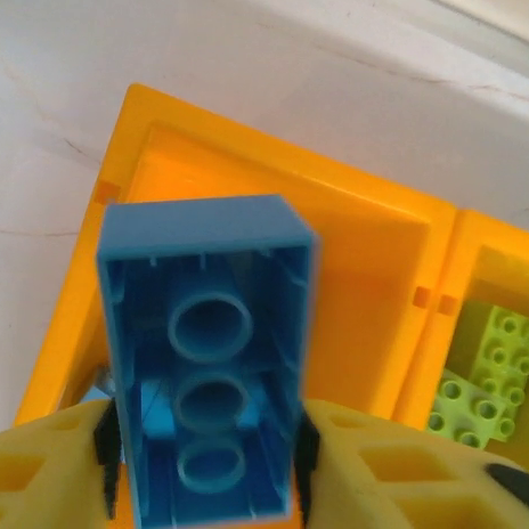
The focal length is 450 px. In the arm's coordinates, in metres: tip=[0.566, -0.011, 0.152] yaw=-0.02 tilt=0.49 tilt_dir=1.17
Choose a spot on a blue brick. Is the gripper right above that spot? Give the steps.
Blue brick: pixel (203, 312)
Going straight down, the gripper lands at: (205, 421)
Offset right in the image ≈ -0.001 m
Offset up in the image ≈ 0.023 m
Image right, in the arm's axes = (cos(yaw), sin(yaw)) = (cos(-0.02), sin(-0.02)) = (1.000, -0.020)
Image up, in the arm's axes = (-sin(yaw), cos(yaw)) = (0.020, 1.000)
Move = offset right * image right + offset up * image up = -0.001 * (1.000, -0.020) + 0.023 * (0.020, 1.000) = (-0.001, 0.023) m
Target = tip + move = (0.566, -0.011) + (-0.001, 0.023) = (0.565, 0.012) m
Length of the move = sqrt((-0.001)^2 + 0.023^2) = 0.023 m
Lined up (within 0.02 m)? 0.023 >= 0.02, so no
